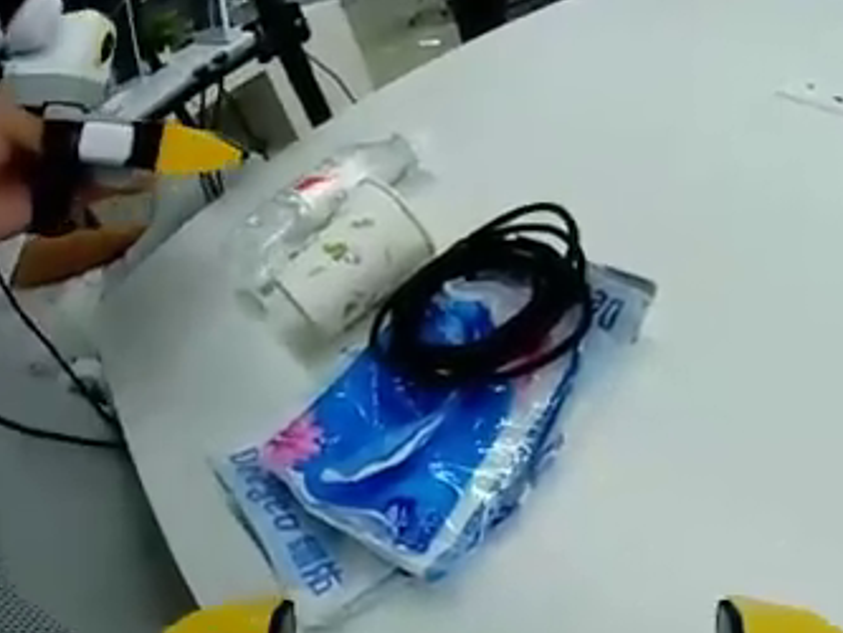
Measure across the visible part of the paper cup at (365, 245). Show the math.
True size ≈ 8.3 cm
Edge pixels: (297, 308), (407, 207)
Size in the image = √((407 − 297)² + (308 − 207)²) = 149 px
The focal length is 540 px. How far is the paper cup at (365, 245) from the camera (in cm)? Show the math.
Distance from the camera = focal length × true size / size in the image = 540 × 8.3 / 149 = 30.1 cm
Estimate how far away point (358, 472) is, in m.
0.200
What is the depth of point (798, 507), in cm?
18.0
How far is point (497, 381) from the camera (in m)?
0.229
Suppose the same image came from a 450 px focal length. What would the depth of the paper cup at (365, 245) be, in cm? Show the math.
Distance from the camera = focal length × true size / size in the image = 450 × 8.3 / 149 = 25.1 cm
